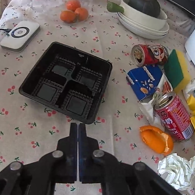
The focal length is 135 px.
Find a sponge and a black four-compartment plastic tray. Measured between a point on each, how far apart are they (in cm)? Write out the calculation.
Sponge: at (176, 69), depth ≈ 22.3 cm
Black four-compartment plastic tray: at (65, 82), depth ≈ 21.0 cm
Gap in the image plane ≈ 22.7 cm
Depth gap = 22.3 - 21.0 = 1.3 cm
Total distance = sqrt(gap in the image plane^2 + depth gap^2) = sqrt(22.7^2 + 1.3^2) = 22.7 cm
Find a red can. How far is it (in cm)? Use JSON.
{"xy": [175, 118], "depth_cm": 17.4}
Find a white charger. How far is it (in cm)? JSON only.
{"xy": [19, 36], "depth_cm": 25.1}
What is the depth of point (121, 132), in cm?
20.3
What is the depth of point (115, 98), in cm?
23.1
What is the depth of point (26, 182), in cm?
6.2
